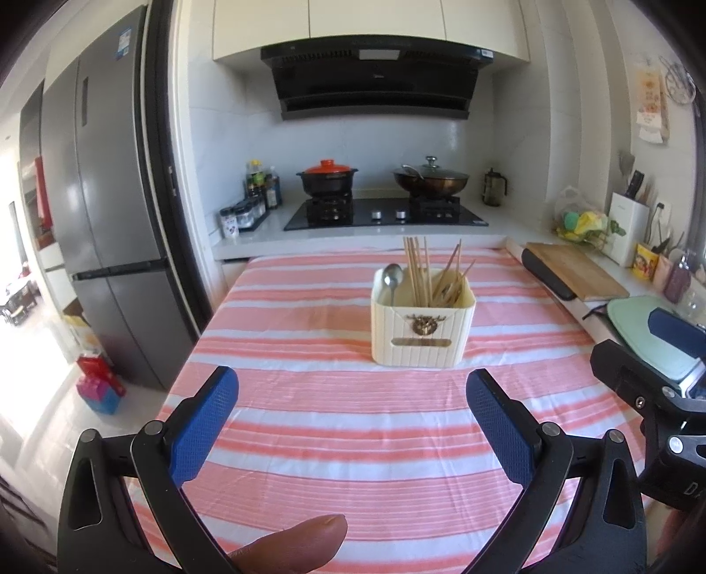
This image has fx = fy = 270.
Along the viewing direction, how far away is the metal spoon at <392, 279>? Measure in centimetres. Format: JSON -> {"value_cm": 48.6}
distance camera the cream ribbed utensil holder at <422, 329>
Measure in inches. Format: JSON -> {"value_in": 15.6}
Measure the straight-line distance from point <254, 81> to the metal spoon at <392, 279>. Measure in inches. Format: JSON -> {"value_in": 50.4}
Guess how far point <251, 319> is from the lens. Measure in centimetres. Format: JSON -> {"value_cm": 57.6}
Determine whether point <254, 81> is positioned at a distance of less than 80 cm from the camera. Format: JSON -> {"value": false}
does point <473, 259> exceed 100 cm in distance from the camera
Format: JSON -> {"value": false}
